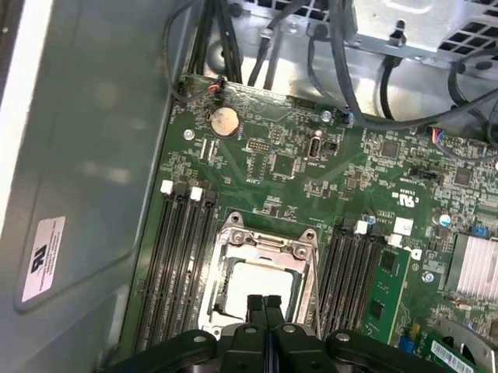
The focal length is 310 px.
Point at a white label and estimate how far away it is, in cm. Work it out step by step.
Location: (49, 231)
Edges: (35, 295), (51, 218)
Size in the image = √((51 − 35)² + (295 − 218)²) = 79 px
Real size ≈ 3.0 cm
Distance = focal length × real size / size in the image = 310 × 3.0 / 79 = 11.8 cm
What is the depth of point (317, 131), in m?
0.213
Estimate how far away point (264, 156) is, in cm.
22.5
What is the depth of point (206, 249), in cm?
22.3
